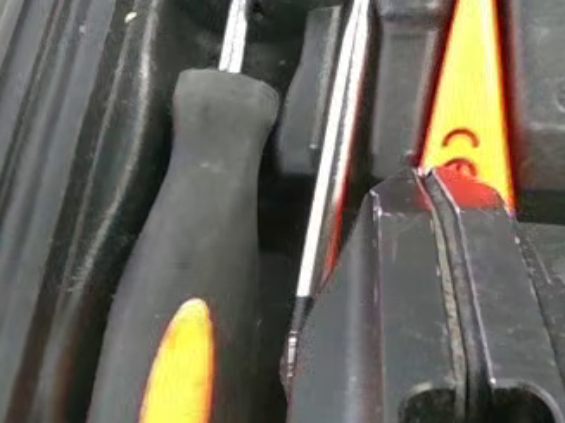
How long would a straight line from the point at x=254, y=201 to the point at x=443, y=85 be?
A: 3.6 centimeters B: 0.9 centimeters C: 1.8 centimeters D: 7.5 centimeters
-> A
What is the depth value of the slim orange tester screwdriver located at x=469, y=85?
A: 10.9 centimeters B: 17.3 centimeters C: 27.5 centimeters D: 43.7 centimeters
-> A
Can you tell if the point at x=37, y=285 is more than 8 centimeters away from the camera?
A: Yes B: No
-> A
